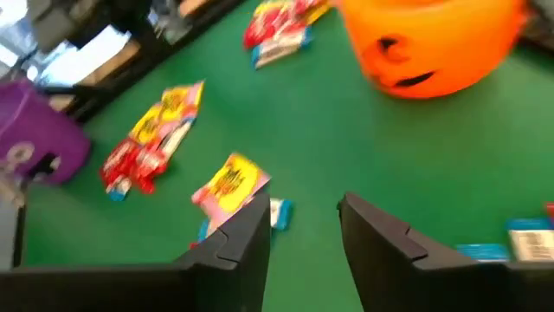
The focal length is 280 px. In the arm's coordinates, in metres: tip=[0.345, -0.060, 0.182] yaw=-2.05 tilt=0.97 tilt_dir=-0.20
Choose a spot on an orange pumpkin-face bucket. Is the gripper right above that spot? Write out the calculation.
Orange pumpkin-face bucket: at (431, 44)
Where the gripper would land: (370, 276)
Gap right in the image ≈ 0.088 m
Gap up in the image ≈ 0.160 m
Image right, in the arm's axes = (cos(yaw), sin(yaw)) = (cos(-2.05), sin(-2.05)) = (-0.461, -0.887)
Image up, in the arm's axes = (-sin(yaw), cos(yaw)) = (0.887, -0.461)
Move = gap right · image right + gap up · image up = 0.088 · (-0.461, -0.887) + 0.160 · (0.887, -0.461) = (0.101, -0.152) m
Target = tip + move = (0.345, -0.060) + (0.101, -0.152) = (0.446, -0.212) m
Length of the move = √(0.101² + (-0.152)²) = 0.182 m
Lined up (within 0.02 m)? 0.182 ≥ 0.02, so no
